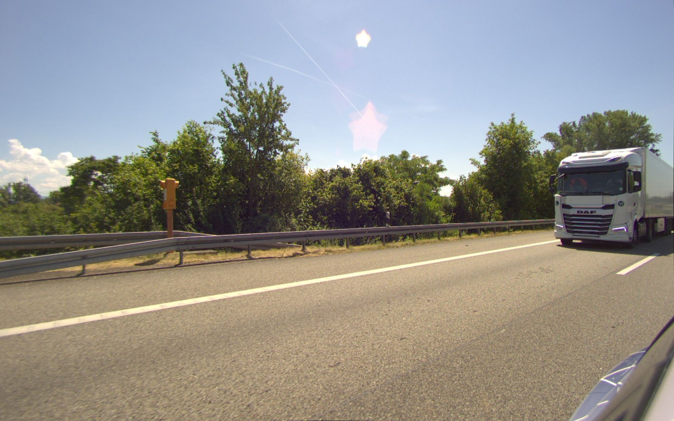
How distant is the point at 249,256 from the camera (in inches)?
392

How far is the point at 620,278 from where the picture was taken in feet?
24.0

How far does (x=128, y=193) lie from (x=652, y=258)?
54.8 feet

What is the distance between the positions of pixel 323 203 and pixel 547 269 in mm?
10566

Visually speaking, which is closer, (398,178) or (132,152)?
(132,152)

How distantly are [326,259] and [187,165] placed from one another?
7.06 m

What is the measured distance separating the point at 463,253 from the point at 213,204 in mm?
10609

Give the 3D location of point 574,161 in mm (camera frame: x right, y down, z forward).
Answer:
(9829, -1743, 14164)

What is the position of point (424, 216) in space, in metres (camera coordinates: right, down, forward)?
(5.43, 0.60, 20.62)

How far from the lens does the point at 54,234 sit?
34.3 feet

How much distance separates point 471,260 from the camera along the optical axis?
9.84 metres

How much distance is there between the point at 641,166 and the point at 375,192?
11.4 m

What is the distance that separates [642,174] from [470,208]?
1243cm

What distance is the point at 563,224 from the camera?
14370 millimetres

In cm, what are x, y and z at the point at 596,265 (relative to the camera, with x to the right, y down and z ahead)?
(680, 145, 898)

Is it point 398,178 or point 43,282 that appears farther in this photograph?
point 398,178

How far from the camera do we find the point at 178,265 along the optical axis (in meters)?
8.43

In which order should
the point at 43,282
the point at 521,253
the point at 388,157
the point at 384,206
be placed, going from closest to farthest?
the point at 43,282 → the point at 521,253 → the point at 384,206 → the point at 388,157

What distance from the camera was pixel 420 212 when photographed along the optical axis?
20565mm

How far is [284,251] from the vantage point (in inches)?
419

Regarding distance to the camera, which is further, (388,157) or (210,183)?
(388,157)

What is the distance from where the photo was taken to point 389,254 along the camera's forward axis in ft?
35.5

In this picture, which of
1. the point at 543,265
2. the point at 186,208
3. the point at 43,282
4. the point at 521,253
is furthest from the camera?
the point at 186,208
